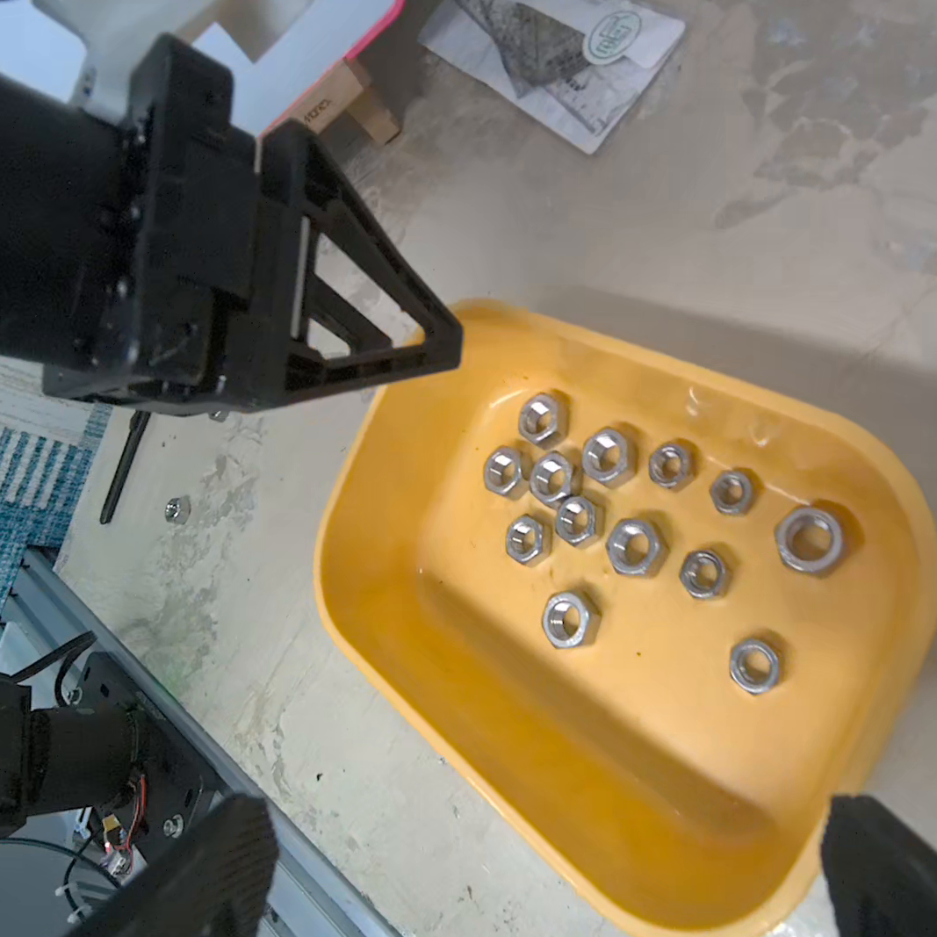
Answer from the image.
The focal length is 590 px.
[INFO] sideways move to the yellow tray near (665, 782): Right: 1.9 in
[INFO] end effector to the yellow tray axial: 4.3 in
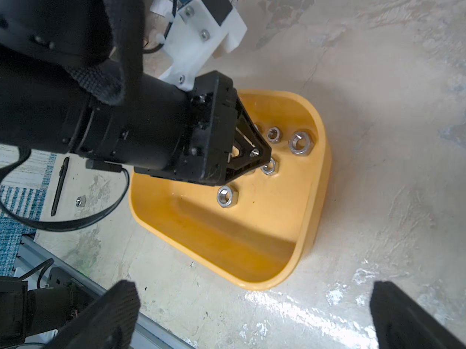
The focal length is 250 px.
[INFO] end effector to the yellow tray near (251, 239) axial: 6.2 in
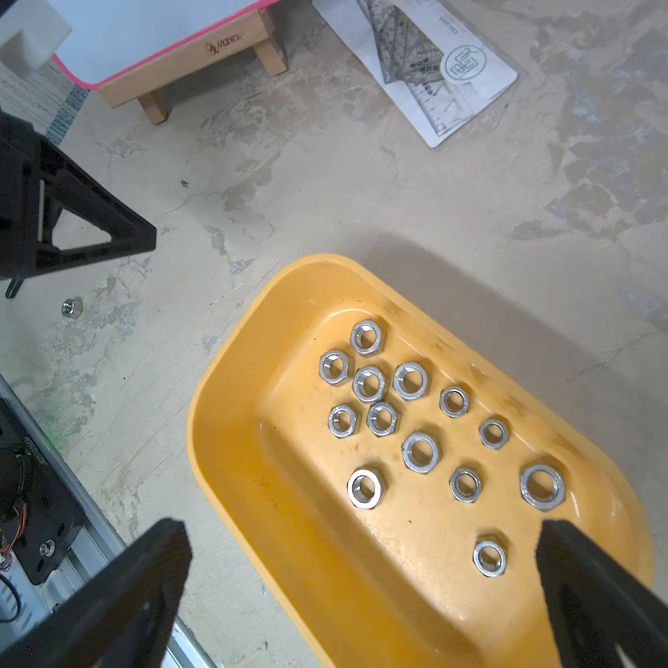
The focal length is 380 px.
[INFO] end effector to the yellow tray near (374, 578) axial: 3.6 in
